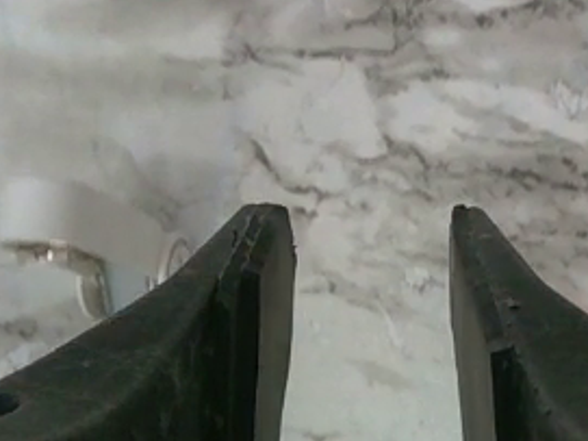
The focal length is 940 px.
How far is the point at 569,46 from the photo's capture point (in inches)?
9.85

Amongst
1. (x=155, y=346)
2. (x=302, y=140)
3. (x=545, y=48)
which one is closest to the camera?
(x=155, y=346)

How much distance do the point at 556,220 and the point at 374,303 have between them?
2.35 inches

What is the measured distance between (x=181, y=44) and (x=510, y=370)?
21.2 cm

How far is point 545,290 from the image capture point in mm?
104

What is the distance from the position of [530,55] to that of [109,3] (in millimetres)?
124

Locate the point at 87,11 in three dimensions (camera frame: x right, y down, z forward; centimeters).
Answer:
(-6.1, -6.2, 28.2)

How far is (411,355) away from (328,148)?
67 mm

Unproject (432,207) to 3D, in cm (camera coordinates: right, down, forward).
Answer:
(4.1, -0.4, 27.3)

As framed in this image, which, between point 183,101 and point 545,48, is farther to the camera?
point 183,101

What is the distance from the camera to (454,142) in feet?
0.87

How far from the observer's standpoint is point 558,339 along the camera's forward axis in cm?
8.9

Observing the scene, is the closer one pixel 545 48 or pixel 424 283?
pixel 545 48

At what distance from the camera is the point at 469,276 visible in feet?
0.36

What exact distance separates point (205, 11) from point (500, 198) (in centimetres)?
10.1

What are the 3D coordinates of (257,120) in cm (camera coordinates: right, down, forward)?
(-1.0, -3.0, 27.9)

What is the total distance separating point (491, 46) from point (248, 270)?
0.16 m

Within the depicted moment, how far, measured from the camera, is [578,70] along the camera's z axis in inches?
9.91

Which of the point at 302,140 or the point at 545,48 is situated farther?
the point at 302,140

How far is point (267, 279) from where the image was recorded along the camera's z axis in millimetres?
122

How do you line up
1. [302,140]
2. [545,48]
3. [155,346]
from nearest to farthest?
[155,346], [545,48], [302,140]

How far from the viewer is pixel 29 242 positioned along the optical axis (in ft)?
0.75

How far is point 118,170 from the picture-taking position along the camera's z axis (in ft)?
0.96
